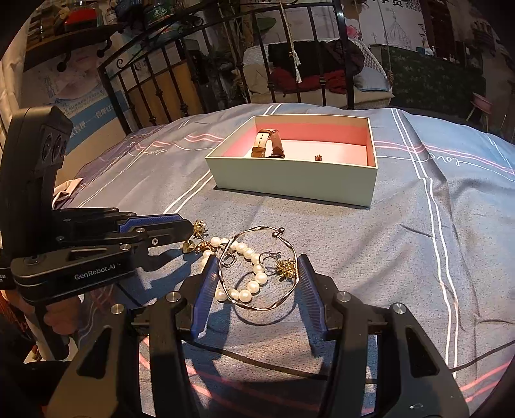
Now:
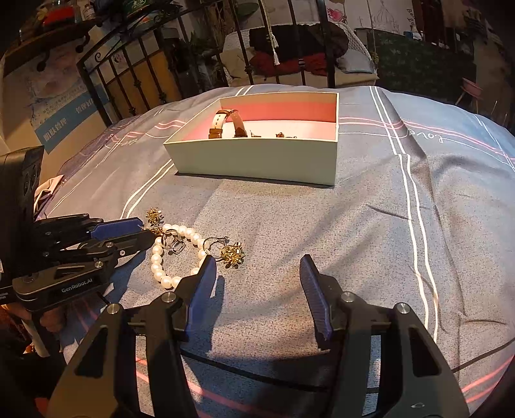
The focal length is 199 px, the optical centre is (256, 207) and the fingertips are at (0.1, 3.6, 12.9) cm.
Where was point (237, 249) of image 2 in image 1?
[292, 264]
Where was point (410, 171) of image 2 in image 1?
[432, 194]
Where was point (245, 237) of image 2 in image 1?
[297, 253]
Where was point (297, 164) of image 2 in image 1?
[339, 187]
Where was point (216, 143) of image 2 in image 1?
[259, 161]
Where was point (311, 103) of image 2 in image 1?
[344, 126]
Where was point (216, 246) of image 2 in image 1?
[268, 261]
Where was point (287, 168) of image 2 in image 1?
[329, 190]
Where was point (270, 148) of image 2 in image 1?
[312, 170]
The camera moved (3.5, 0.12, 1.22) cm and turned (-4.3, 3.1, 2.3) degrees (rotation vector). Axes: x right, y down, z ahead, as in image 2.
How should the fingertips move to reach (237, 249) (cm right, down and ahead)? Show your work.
Same point in image 1: (292, 264)
Lens distortion: small
Corrected for the turn = (292, 264) rotated by (4.3, -3.1, -2.3) degrees = (282, 247)
Parallax in x = 282 - 237 = 45 px
Pixels from centre = 282 - 256 = 26 px
Depth = (focal length * move right - pixels from centre * move ahead) / parallax = (199 * 3.5 - 26 * 1.22) / 45 = (696.5 - 31.72) / 45 = 664.78 / 45 = 14.8 cm
Right of the camera = (x - centre x) * depth / focal length = (237 - 256) * 14.8 / 199 = -1.4 cm
Down from the camera = (y - centre y) * depth / focal length = (249 - 207) * 14.8 / 199 = 3.1 cm
From the fingertips = (right, down, depth) - fingertips = (-1.4, 3.1, 14.8) - (0.1, 3.6, 12.9) = (-1.5, -0.5, 1.9) cm
Between the fingers? no
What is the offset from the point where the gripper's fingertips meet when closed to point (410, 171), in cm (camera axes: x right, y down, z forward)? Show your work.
Same point in image 1: (432, 194)
Lens distortion: too large to triangulate
Depth ≈ 15.9 cm
Right of the camera ≈ 16.0 cm
Down from the camera ≈ -3.8 cm
From the fingertips = (right, down, depth) - fingertips = (16.0, -3.8, 15.9) - (0.1, 3.6, 12.9) = (15.9, -7.4, 3.0) cm
Between the fingers? no
